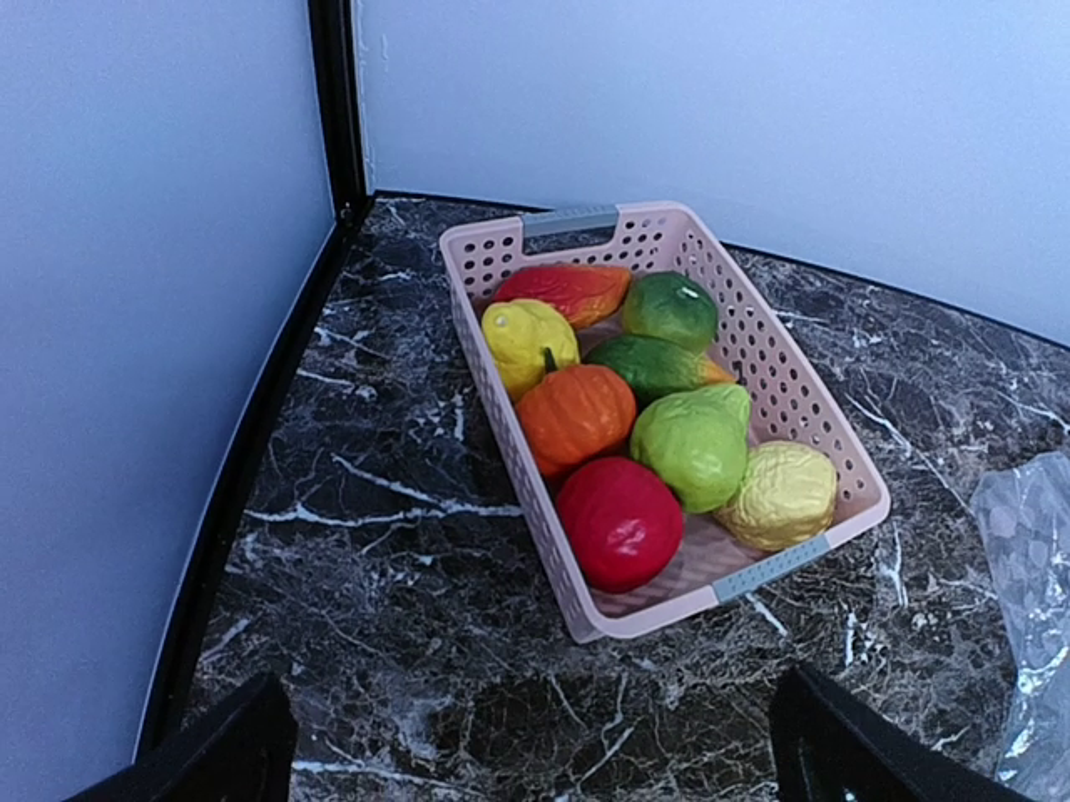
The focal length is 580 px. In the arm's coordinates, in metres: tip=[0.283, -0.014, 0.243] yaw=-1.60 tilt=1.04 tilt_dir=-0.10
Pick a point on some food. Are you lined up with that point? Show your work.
Food: pixel (622, 518)
Going straight down, the gripper lands at: (486, 743)
Offset right in the picture: about 0.066 m
Offset up in the picture: about 0.109 m
Picture right, in the arm's axes = (cos(yaw), sin(yaw)) = (cos(-1.60), sin(-1.60)) = (-0.029, -1.000)
Picture up, in the arm's axes = (-sin(yaw), cos(yaw)) = (1.000, -0.029)
Move = offset right * picture right + offset up * picture up = 0.066 * (-0.029, -1.000) + 0.109 * (1.000, -0.029) = (0.107, -0.069) m
Goal = tip + move = (0.283, -0.014) + (0.107, -0.069) = (0.390, -0.083) m
Length of the move = sqrt(0.107^2 + (-0.069)^2) = 0.127 m
Lined up (within 0.02 m)? 0.127 >= 0.02, so no
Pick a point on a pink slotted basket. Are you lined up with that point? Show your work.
Pink slotted basket: pixel (808, 410)
Going straight down, the gripper lands at: (486, 743)
Offset right in the picture: about 0.211 m
Offset up in the picture: about 0.191 m
Picture right, in the arm's axes = (cos(yaw), sin(yaw)) = (cos(-1.60), sin(-1.60)) = (-0.029, -1.000)
Picture up, in the arm's axes = (-sin(yaw), cos(yaw)) = (1.000, -0.029)
Move = offset right * picture right + offset up * picture up = 0.211 * (-0.029, -1.000) + 0.191 * (1.000, -0.029) = (0.185, -0.217) m
Goal = tip + move = (0.283, -0.014) + (0.185, -0.217) = (0.468, -0.231) m
Length of the move = sqrt(0.185^2 + (-0.217)^2) = 0.285 m
Lined up (within 0.02 m)? 0.285 >= 0.02, so no
